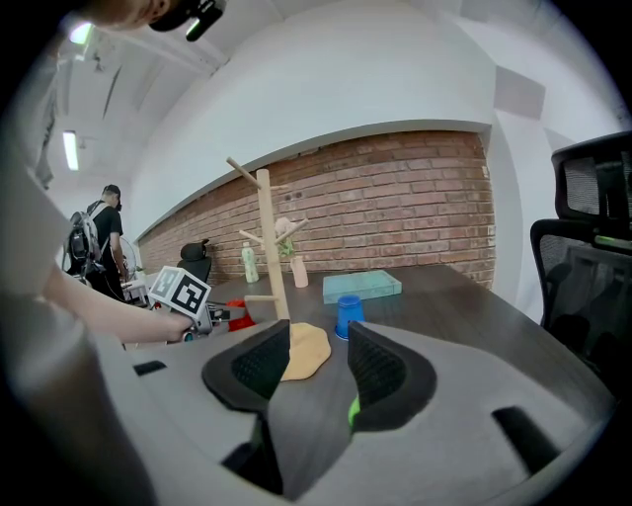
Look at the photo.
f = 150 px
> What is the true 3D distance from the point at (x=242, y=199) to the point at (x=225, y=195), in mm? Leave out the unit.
196
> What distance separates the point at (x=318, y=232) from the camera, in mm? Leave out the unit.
805
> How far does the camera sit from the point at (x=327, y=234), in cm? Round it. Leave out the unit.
79
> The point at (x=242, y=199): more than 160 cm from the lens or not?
no
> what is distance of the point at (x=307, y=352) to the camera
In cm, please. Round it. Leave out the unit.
24
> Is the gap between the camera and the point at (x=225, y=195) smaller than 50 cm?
no
